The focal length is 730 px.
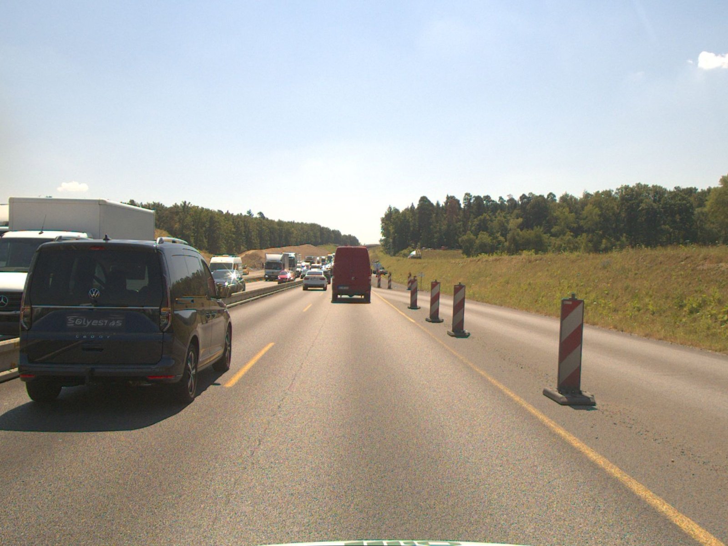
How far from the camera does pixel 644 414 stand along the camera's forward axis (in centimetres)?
803

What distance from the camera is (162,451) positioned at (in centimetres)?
634

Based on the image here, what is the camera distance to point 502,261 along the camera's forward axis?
63.9 m

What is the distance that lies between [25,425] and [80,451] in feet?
3.61

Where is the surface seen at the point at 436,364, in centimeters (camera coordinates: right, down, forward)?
(119, 144, 1215)

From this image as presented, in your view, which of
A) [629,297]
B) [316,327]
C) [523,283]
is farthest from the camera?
[523,283]

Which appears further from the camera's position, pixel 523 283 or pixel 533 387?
pixel 523 283

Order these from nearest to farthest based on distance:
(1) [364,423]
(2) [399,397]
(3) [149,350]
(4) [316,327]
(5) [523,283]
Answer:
(3) [149,350] < (1) [364,423] < (2) [399,397] < (4) [316,327] < (5) [523,283]

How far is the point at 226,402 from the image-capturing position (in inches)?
328

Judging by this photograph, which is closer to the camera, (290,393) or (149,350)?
(149,350)

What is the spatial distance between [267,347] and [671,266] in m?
21.2

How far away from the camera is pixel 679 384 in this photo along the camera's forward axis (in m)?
10.3

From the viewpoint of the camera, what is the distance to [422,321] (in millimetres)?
22087

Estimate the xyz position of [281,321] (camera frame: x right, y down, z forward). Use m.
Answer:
(-2.38, 1.35, 21.24)

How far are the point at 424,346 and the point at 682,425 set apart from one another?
7.80 meters

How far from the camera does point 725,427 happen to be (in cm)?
737

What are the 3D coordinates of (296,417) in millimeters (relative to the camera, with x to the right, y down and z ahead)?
(-689, 1408, 7523)

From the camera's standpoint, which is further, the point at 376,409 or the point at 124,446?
the point at 376,409

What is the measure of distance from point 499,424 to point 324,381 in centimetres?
334

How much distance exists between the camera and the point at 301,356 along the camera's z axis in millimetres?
12872

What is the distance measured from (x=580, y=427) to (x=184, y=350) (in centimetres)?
421

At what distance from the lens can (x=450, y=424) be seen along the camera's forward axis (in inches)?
286

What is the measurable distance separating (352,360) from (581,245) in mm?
35035
